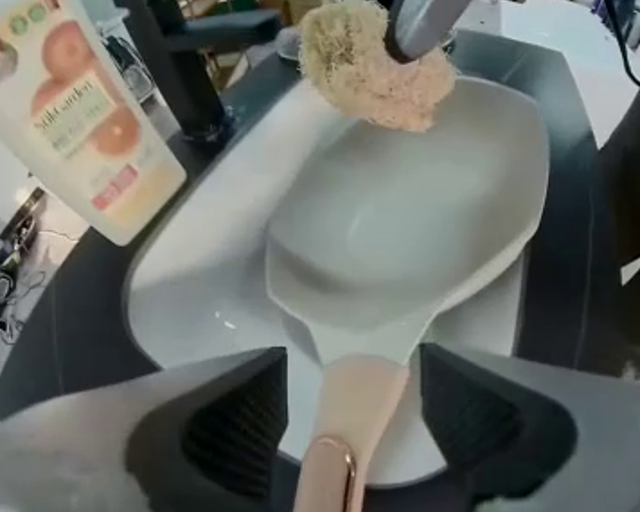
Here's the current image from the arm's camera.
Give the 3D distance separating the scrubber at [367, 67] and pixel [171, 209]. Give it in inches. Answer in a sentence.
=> Taking depth into account, the scrubber at [367, 67] and pixel [171, 209] are 8.3 inches apart.
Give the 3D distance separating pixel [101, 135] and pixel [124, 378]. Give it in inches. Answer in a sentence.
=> Taking depth into account, pixel [101, 135] and pixel [124, 378] are 6.8 inches apart.
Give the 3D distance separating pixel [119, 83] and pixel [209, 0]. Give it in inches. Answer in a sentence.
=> Taking depth into account, pixel [119, 83] and pixel [209, 0] are 76.7 inches apart.
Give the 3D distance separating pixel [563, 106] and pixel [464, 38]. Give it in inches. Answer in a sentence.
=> Taking depth into account, pixel [563, 106] and pixel [464, 38] are 8.8 inches apart.
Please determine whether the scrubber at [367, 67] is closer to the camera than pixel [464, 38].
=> Yes.
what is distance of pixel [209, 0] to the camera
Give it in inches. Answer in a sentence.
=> The range from the camera to pixel [209, 0] is 48.8 inches.
